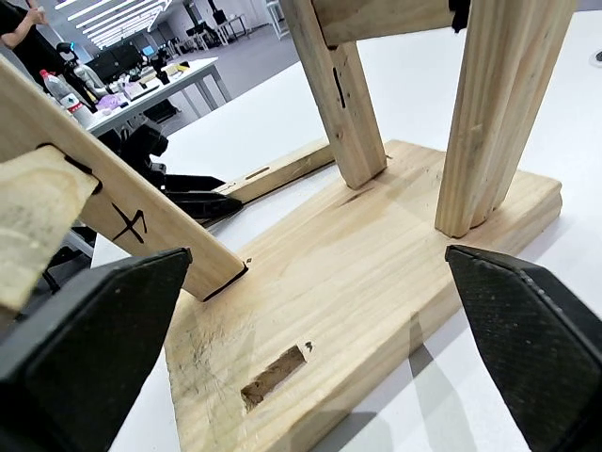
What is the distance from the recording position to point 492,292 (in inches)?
2.90

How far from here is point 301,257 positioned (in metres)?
0.20

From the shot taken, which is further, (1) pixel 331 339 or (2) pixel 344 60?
(2) pixel 344 60

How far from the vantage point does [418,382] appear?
0.453 ft

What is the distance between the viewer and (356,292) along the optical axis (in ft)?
0.51

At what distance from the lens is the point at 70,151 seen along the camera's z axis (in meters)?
0.14

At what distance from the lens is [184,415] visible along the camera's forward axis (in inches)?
5.65

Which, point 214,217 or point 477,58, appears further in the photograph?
point 214,217

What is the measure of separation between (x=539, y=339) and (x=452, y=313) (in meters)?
0.10

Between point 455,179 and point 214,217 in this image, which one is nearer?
point 455,179

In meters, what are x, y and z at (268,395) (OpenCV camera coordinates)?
(-0.020, 0.073, 0.135)

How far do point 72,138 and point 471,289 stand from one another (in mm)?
187

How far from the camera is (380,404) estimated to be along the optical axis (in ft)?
0.45

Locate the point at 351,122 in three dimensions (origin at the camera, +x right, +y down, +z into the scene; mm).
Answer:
(29, -84, 206)

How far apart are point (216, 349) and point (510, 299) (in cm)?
15.1

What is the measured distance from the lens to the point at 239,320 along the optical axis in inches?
6.92

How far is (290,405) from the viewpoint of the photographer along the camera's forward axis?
0.13 metres

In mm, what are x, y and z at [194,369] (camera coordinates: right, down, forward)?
(-67, 74, 163)

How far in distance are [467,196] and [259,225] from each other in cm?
20.3

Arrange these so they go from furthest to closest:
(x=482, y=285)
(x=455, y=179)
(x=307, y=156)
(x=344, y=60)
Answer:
(x=307, y=156) → (x=344, y=60) → (x=455, y=179) → (x=482, y=285)

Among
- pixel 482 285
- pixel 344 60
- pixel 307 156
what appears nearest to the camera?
pixel 482 285

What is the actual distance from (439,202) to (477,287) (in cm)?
8.2

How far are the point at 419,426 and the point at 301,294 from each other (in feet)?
0.28
